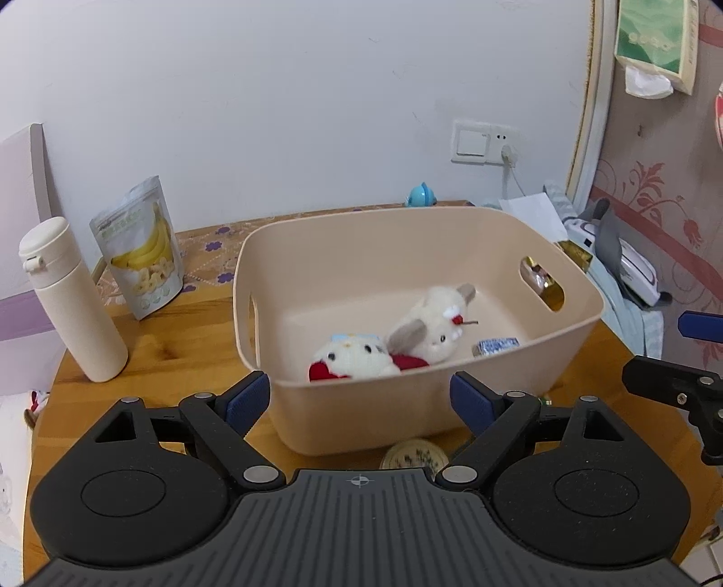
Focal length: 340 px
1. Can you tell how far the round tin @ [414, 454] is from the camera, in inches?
9.3in.
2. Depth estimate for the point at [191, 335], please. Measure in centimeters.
35.8cm.
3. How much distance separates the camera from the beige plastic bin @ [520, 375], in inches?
8.9in.
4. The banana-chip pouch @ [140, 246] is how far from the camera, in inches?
13.7in.
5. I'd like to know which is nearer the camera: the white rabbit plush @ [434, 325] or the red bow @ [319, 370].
The red bow.
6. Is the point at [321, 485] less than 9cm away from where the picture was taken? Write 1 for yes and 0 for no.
1
